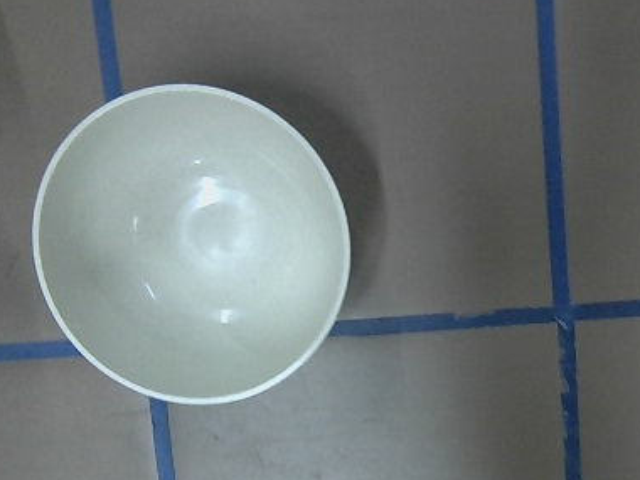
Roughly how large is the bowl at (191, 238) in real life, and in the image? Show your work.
True size ≈ 15.9 cm
Edge pixels: (191, 85), (191, 403)
Apparent size = 403 - 85 = 318 px
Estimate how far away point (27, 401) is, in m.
0.466
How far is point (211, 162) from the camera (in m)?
0.436
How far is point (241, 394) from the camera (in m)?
0.397
